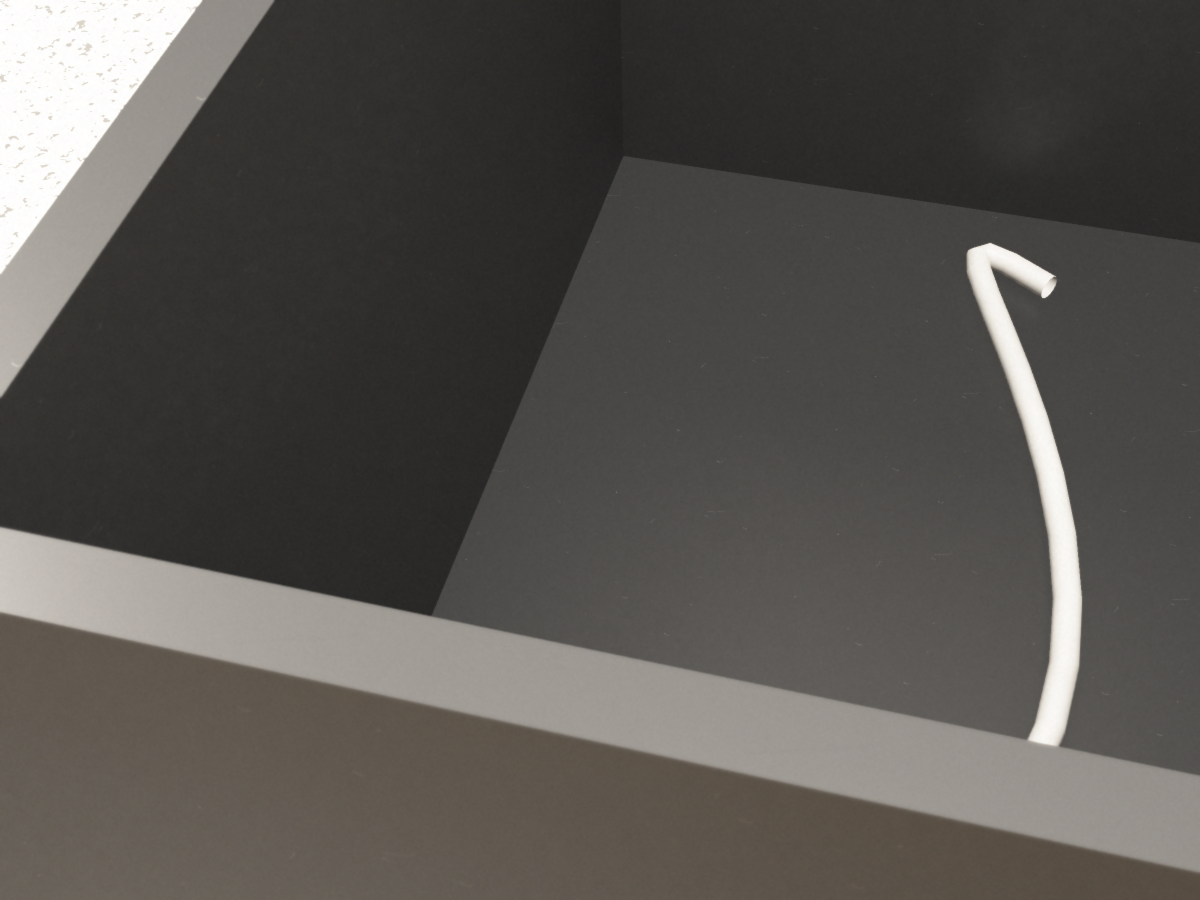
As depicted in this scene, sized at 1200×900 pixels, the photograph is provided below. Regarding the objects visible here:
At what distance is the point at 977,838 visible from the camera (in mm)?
161

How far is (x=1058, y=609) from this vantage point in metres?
0.376

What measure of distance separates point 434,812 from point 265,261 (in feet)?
0.353

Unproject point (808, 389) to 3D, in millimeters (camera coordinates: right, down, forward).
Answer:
(50, -15, 429)

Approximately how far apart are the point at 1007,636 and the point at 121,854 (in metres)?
0.220

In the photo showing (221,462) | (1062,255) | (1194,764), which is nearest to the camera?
(221,462)

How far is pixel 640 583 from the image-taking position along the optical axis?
1.280 feet

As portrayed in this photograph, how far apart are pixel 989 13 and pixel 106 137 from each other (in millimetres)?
263

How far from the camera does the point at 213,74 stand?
238 mm

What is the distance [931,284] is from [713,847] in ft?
0.983

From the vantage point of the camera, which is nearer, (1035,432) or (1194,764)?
(1194,764)

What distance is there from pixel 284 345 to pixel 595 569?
133mm

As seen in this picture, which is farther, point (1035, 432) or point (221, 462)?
point (1035, 432)

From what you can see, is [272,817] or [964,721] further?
[964,721]

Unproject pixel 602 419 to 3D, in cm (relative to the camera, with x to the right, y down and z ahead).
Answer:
(0.1, -0.7, 42.4)

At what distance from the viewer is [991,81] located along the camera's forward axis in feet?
1.454

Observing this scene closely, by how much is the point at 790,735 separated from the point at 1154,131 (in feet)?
1.043

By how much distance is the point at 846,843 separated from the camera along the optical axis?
0.548 feet

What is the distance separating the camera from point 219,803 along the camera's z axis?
0.195 meters

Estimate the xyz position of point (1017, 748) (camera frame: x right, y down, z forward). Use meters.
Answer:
(0.038, 0.027, 0.164)

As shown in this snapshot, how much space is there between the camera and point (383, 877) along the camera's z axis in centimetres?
19.8

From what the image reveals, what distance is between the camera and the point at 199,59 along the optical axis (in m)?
0.241

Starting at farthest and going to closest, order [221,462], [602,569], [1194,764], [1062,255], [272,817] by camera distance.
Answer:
[1062,255] → [602,569] → [1194,764] → [221,462] → [272,817]
